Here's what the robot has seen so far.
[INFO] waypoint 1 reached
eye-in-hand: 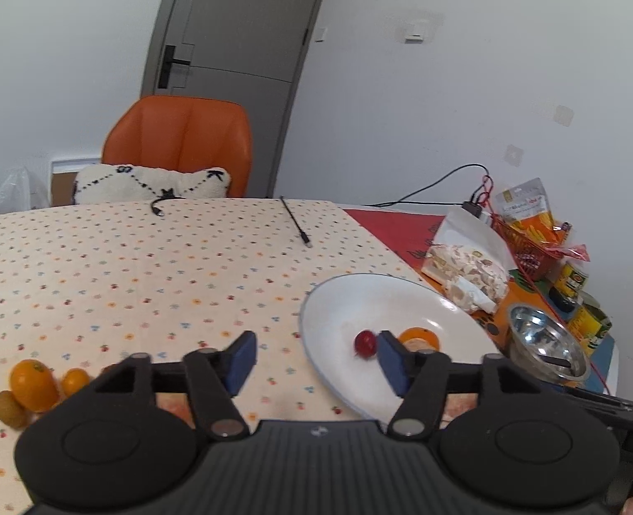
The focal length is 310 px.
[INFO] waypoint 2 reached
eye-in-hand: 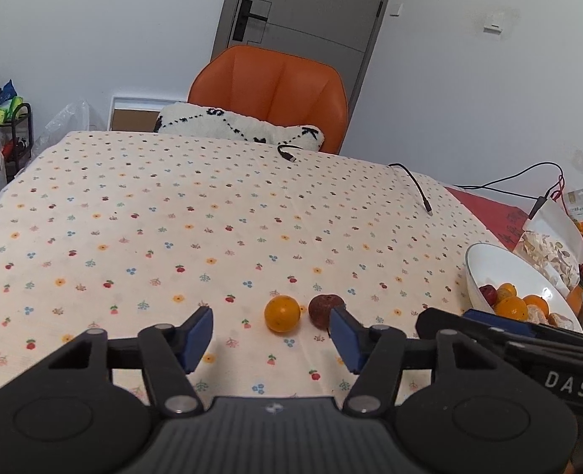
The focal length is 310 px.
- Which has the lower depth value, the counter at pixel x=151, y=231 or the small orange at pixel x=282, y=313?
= small orange
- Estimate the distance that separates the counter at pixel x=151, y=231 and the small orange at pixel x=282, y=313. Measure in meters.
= 0.14
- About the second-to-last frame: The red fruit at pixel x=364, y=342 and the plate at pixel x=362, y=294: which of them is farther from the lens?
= plate
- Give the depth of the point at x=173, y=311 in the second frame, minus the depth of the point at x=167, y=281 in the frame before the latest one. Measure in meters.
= -0.11
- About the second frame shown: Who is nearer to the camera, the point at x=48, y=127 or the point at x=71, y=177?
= point at x=71, y=177
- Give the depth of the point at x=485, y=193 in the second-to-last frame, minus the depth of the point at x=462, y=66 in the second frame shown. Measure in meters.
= -0.37
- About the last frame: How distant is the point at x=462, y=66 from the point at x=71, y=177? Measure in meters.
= 1.36
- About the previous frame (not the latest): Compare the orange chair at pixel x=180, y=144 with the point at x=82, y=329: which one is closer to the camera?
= point at x=82, y=329
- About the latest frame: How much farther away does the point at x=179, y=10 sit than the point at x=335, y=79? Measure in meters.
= 0.31
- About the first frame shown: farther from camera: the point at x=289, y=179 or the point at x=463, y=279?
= point at x=289, y=179
